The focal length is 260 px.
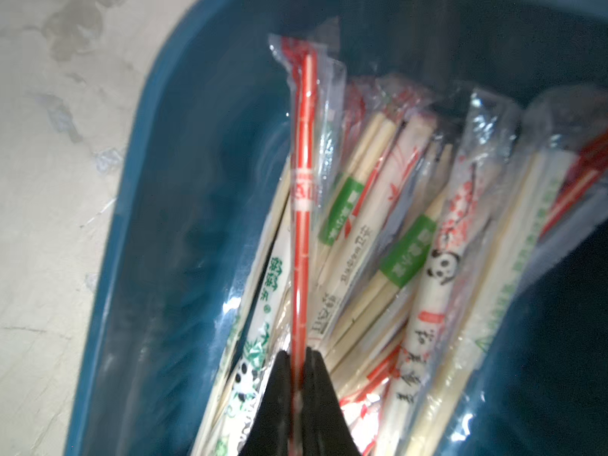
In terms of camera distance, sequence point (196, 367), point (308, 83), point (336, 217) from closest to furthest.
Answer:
point (308, 83), point (336, 217), point (196, 367)

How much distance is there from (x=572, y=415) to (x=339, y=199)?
0.11m

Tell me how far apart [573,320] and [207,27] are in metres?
0.16

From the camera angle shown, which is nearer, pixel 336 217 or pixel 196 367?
pixel 336 217

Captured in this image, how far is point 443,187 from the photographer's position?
0.10m

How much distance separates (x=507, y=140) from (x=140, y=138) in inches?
4.48

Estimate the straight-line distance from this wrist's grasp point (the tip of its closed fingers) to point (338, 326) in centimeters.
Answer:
2.8

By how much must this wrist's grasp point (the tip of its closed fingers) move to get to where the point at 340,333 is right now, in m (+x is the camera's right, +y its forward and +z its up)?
(0.018, 0.020, 0.006)

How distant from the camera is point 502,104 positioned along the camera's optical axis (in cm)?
8.4

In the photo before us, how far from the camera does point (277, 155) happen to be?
0.406 feet

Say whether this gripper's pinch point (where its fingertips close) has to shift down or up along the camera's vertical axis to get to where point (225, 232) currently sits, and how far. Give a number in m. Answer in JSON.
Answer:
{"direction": "up", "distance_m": 0.048}

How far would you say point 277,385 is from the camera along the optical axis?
0.252 ft

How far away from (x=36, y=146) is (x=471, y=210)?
9.03 inches

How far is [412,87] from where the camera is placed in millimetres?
101

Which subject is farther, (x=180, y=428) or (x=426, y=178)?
(x=180, y=428)

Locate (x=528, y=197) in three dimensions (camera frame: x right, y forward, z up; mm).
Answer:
(73, 86, 9)

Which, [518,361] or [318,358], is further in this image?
[518,361]

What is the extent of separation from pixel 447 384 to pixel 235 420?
93 mm

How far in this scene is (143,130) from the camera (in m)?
0.07

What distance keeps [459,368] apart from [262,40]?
13.1 centimetres

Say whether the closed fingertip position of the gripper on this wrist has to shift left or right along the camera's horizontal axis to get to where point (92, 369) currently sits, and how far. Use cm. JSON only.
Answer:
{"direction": "left", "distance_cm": 6.3}

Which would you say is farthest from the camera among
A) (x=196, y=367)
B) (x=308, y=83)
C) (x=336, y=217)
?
(x=196, y=367)

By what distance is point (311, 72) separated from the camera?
83 mm

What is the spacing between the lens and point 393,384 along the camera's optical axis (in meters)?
0.11

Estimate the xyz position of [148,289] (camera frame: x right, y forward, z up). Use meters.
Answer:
(-0.053, 0.086, -0.019)

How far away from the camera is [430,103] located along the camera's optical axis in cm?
10.3

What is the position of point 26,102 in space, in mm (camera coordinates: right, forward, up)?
(-165, 147, 69)
